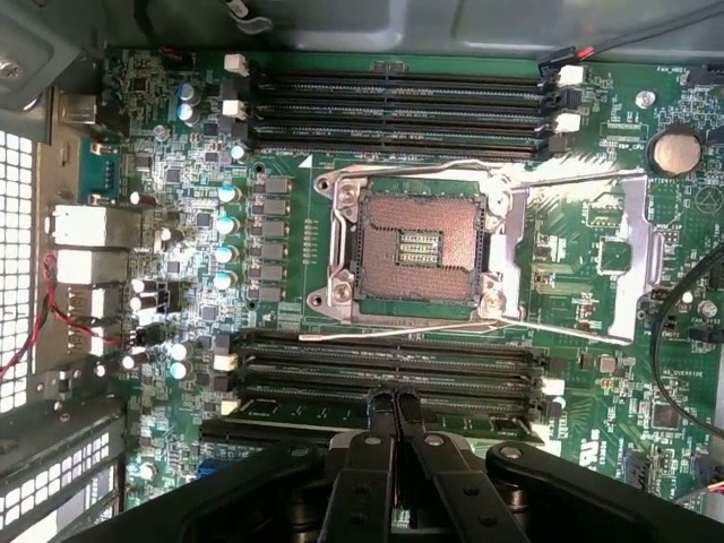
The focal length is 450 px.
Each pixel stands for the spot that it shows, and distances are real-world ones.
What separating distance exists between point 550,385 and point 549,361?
0.035 feet

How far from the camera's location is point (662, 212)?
204mm

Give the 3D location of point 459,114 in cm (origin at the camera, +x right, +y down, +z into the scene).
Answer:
(4.6, -7.6, 20.8)

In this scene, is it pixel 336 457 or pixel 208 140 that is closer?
pixel 336 457

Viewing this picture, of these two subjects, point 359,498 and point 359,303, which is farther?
point 359,303

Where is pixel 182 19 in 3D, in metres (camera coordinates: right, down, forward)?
(-0.077, -0.111, 0.190)

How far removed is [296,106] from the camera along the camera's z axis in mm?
213

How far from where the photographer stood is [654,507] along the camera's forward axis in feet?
0.257

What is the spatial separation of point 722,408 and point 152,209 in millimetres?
290

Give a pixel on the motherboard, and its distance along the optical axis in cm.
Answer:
(634, 260), 15.1 cm

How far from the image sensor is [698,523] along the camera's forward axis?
0.073m

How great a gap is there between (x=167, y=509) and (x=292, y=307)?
0.143 metres

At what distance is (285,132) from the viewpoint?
0.701 ft

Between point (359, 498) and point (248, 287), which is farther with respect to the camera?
point (248, 287)

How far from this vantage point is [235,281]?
0.219 m

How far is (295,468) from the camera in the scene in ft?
0.311

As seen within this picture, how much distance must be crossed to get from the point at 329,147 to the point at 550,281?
122mm

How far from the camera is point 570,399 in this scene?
0.690 feet
